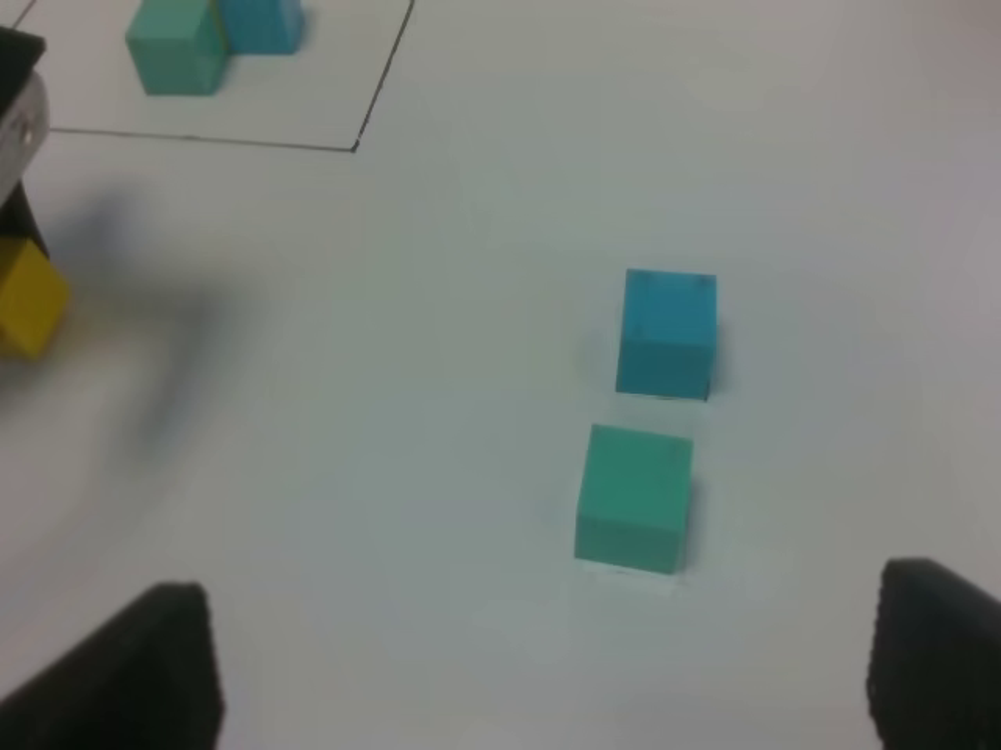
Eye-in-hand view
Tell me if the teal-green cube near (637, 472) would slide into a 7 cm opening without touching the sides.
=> Yep
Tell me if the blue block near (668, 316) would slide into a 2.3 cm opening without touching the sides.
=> Nope
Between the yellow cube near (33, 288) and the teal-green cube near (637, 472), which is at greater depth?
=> yellow cube
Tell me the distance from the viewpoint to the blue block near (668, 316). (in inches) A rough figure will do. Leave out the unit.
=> 16
